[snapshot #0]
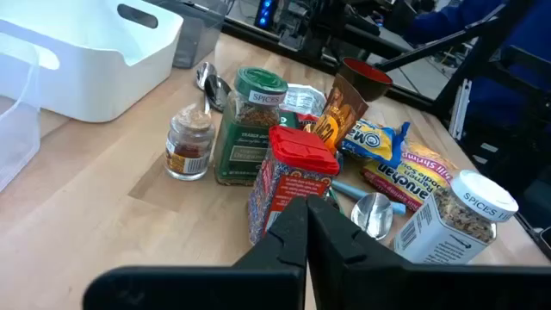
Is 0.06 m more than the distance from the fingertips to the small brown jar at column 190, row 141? no
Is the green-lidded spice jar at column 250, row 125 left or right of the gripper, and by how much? left: 0.033 m
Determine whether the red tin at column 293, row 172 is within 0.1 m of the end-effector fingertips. yes
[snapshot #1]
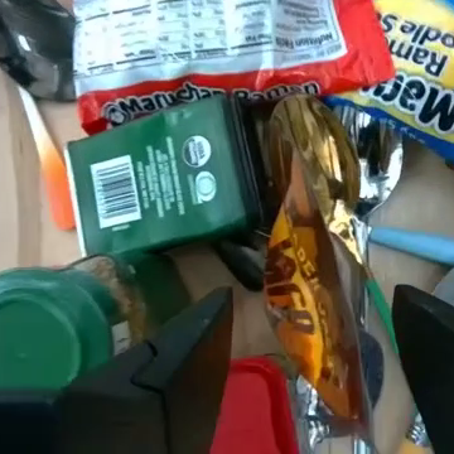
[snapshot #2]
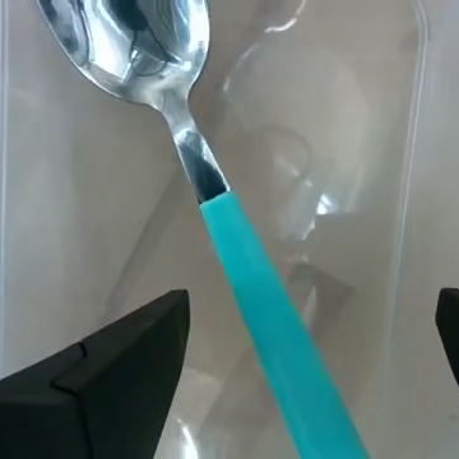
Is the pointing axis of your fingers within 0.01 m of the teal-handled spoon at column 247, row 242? no
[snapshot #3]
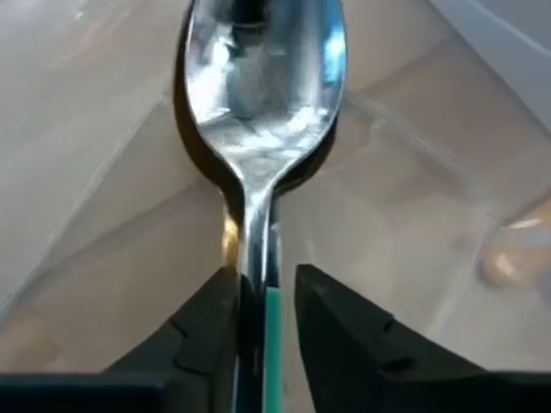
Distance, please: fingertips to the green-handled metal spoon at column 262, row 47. 0.059 m
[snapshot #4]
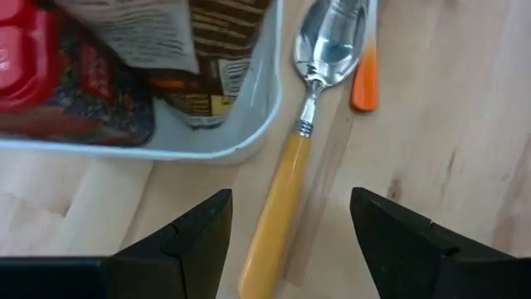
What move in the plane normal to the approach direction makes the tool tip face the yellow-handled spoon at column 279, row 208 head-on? left: 0.004 m; down: 0.026 m
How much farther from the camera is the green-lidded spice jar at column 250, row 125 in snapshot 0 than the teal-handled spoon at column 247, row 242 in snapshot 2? 0.125 m
